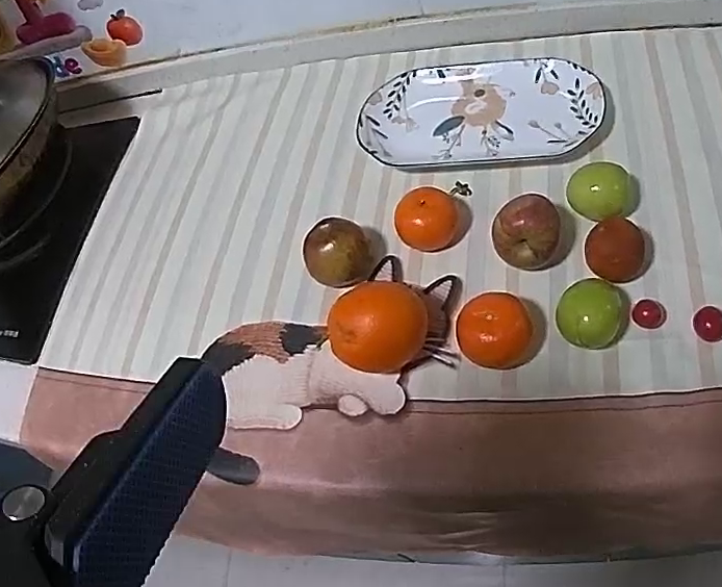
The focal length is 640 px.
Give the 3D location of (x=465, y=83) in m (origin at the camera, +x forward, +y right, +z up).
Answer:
(0.699, 0.116, 0.238)

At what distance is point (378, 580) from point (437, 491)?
79.7 centimetres

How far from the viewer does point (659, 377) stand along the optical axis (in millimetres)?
472

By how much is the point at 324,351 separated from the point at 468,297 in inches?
5.51

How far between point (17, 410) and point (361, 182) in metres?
0.482

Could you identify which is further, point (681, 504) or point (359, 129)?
point (359, 129)

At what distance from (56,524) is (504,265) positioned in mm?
525

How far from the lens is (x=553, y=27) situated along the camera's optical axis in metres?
0.707

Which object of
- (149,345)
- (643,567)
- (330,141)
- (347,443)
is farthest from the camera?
(643,567)

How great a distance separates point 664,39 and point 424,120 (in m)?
0.310

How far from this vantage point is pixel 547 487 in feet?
1.514

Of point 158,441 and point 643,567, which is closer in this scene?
point 158,441

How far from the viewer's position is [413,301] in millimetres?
523

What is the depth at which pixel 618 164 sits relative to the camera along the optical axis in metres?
0.590

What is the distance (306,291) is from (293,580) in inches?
33.13

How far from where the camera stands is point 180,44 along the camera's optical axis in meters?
0.846

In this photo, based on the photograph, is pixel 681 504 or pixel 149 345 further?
pixel 149 345

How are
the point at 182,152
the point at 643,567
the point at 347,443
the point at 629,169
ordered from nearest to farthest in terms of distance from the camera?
the point at 347,443
the point at 629,169
the point at 182,152
the point at 643,567

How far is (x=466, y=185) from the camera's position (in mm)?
635

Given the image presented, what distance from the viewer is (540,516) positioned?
0.487 meters

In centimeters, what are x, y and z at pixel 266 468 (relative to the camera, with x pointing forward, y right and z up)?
(54.3, -8.5, -15.2)

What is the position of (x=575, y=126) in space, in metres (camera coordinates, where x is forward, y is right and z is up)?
(0.622, 0.220, 0.171)

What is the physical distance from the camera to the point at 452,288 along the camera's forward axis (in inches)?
22.82
